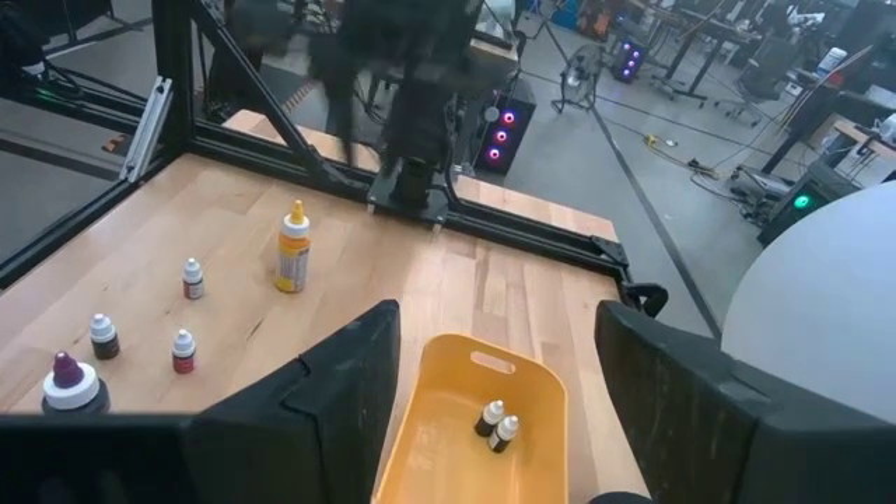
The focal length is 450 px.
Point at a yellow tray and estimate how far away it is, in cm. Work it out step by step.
Pixel: (445, 469)
Endpoints: (403, 419), (566, 419)
Apparent size = 566 - 403 = 163 px
Physical size ≈ 15.6 cm
Depth = focal length * physical size / apparent size = 450 * 15.6 / 163 = 43.1 cm
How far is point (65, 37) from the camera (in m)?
2.537
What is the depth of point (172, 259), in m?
0.523
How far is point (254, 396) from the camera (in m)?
0.061
